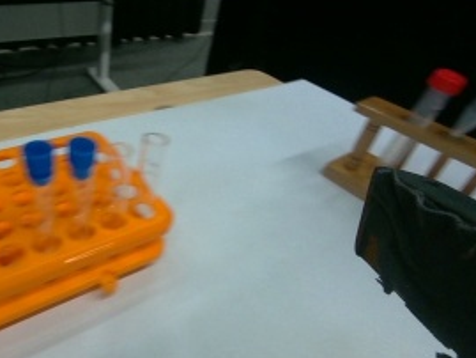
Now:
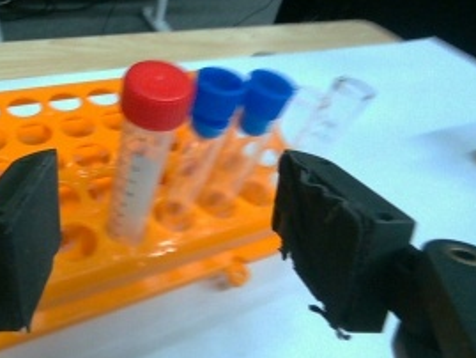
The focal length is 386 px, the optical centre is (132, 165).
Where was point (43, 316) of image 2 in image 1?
out of view
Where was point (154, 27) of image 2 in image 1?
[100, 84]
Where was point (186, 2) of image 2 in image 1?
[128, 59]
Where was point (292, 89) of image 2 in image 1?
[96, 147]
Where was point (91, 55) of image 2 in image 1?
[13, 125]
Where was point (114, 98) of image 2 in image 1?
[11, 162]
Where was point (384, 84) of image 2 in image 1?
[258, 121]
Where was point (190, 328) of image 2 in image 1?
[74, 330]
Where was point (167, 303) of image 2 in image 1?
[57, 314]
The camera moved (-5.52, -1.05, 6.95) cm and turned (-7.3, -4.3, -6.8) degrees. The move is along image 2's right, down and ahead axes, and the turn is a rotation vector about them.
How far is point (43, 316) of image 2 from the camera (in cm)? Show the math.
In image 1: out of view, so can't triangulate
Depth ≈ 15.7 cm
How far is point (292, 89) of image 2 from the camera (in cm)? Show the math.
In image 1: (96, 147)
Lens distortion: small
Without the rotation = (96, 147) rotated by (7.3, 4.3, 6.8) degrees = (130, 95)
Disparity in x = 130 - 292 = -162 px
Pixels from centre = 130 - 132 = -2 px
Depth = (focal length * move right - pixels from centre * move ahead) / disparity = (386 * (-5.52) - (-2) * 6.95) / (-162) = (-2130.72 - (-13.9)) / (-162) = -2116.82 / (-162) = 13.1 cm
